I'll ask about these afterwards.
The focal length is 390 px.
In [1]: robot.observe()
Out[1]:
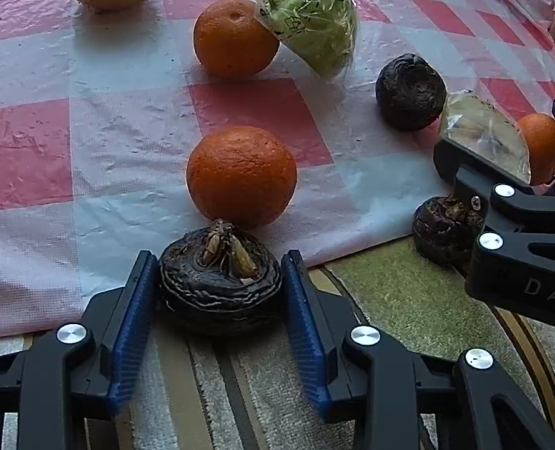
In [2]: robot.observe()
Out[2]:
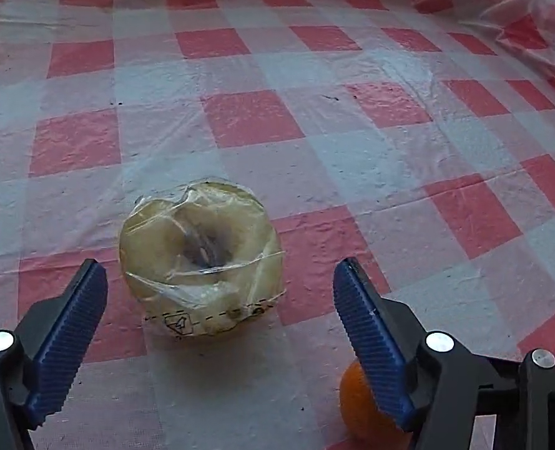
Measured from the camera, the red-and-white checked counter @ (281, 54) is 30.6 centimeters away.
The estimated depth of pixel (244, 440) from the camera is 13.1 centimeters.
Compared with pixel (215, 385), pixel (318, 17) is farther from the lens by 23.3 centimeters.
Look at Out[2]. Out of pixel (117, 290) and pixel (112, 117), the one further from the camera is pixel (112, 117).
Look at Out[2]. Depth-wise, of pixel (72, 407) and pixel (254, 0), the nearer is pixel (72, 407).
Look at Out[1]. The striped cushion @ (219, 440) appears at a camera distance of 9.5 centimeters.
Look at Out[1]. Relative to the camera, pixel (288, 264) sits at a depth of 11.9 centimeters.
